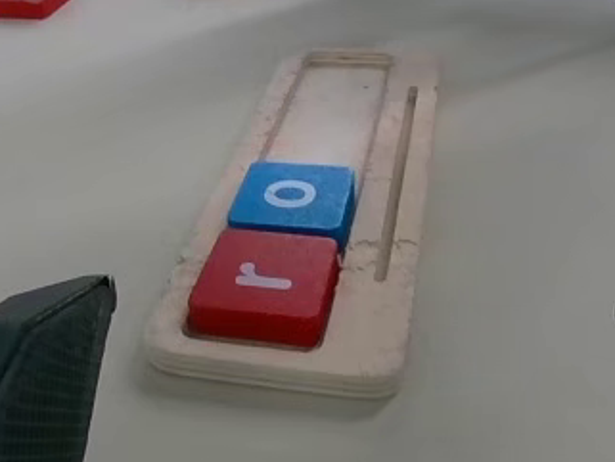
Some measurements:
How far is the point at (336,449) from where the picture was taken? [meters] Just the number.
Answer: 0.156
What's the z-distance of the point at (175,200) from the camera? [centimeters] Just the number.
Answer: 23.0
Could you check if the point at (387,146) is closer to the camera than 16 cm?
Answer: no
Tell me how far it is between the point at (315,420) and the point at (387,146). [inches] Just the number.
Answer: 4.0
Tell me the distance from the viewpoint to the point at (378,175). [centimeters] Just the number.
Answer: 22.1
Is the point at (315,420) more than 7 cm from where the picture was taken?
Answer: yes
